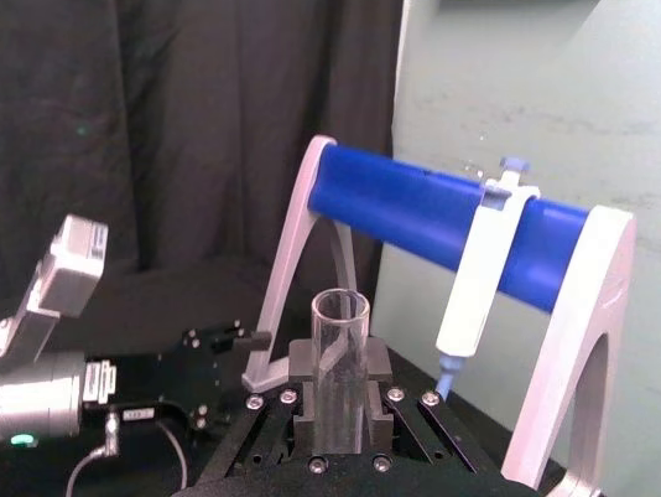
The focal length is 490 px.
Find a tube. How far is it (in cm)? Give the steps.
Pixel: (341, 311)
Edge pixels: (313, 371), (367, 371)
Size in pixels = 367 - 313 = 54 px
Actual size ≈ 1.5 cm
Depth = focal length · actual size / size in pixels = 490 · 1.5 / 54 = 13.6 cm
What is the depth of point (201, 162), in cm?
81.9
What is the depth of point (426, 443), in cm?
11.9
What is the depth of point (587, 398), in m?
0.37
